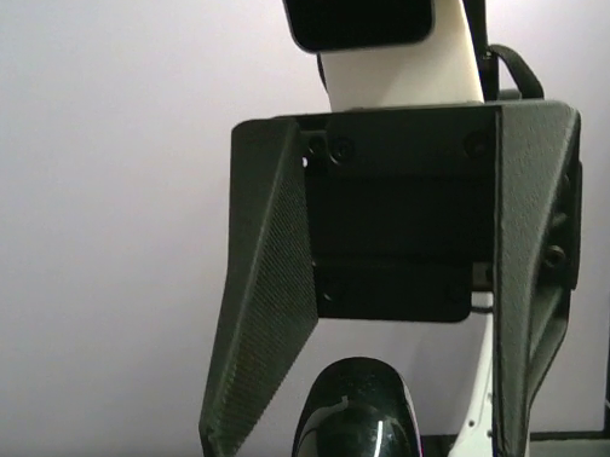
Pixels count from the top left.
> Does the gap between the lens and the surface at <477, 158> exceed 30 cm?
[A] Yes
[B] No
B
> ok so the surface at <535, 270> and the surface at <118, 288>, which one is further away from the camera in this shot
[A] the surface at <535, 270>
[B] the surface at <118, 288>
B
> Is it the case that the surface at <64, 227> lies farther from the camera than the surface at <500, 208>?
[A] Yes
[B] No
A
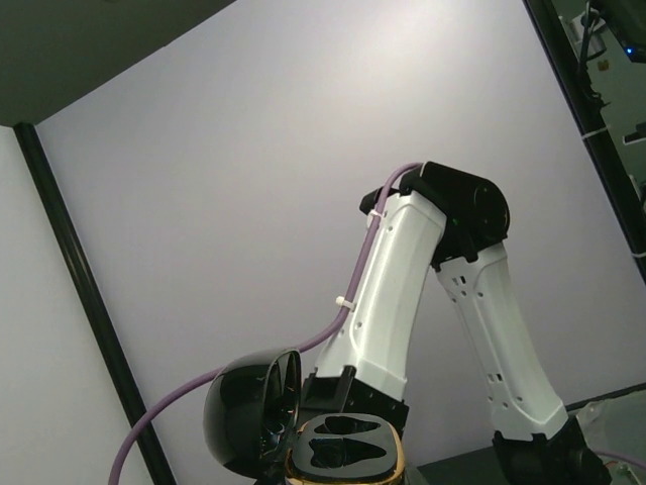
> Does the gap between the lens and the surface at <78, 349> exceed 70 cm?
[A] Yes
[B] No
A
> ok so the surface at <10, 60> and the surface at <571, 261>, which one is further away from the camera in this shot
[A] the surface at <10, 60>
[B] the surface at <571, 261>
A
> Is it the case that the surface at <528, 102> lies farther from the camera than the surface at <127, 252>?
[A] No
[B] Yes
A
